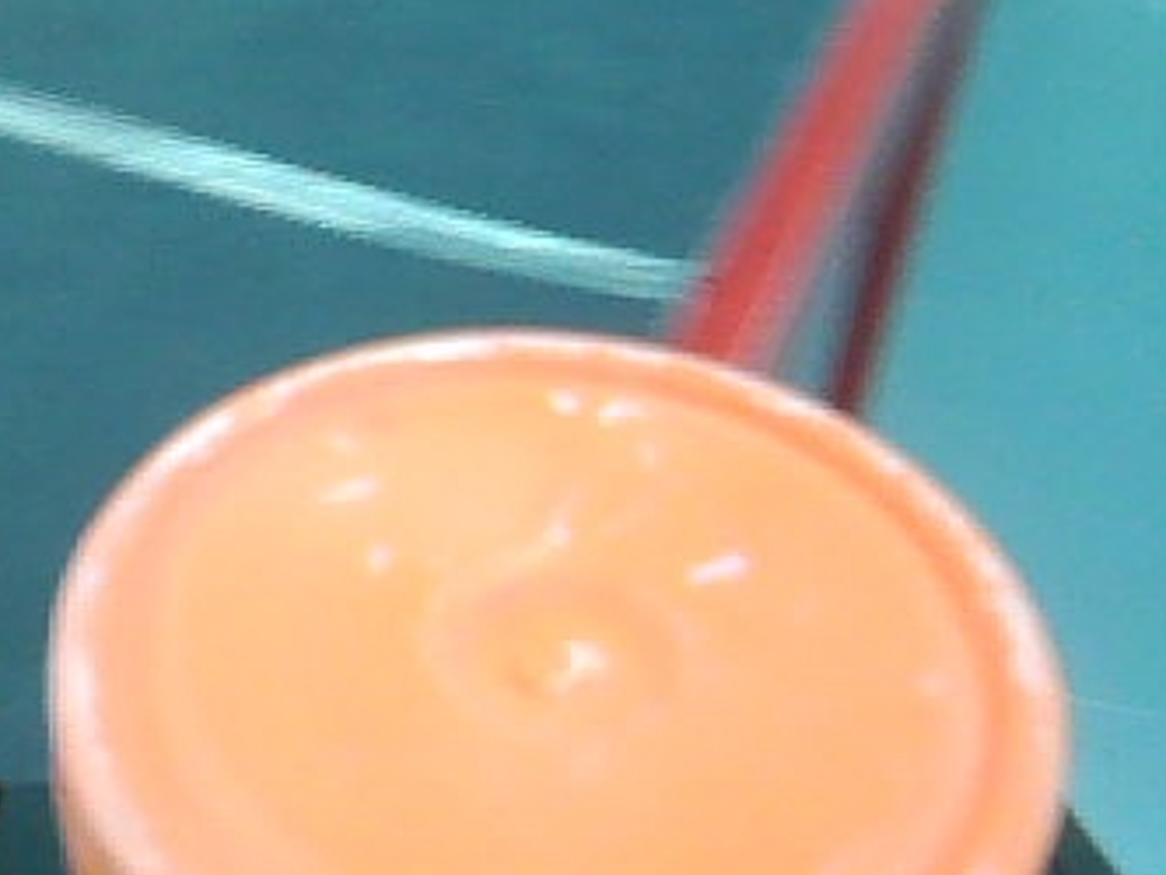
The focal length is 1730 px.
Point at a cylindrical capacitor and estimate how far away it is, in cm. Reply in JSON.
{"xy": [558, 754], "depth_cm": 8.6}
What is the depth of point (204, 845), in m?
0.080
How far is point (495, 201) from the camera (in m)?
0.723
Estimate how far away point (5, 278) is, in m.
0.678
